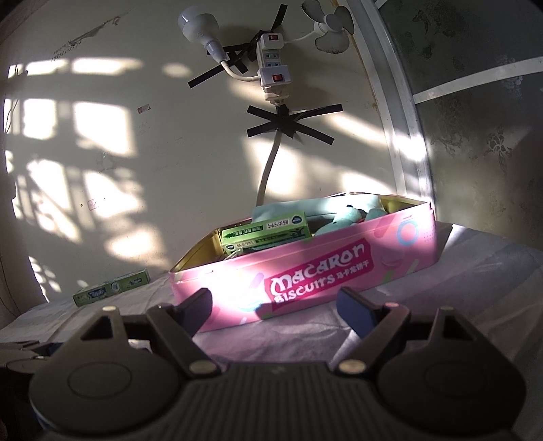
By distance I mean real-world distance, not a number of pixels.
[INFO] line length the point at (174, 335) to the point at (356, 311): 8 cm
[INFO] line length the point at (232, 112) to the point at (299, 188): 24 cm
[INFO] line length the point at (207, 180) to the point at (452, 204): 57 cm
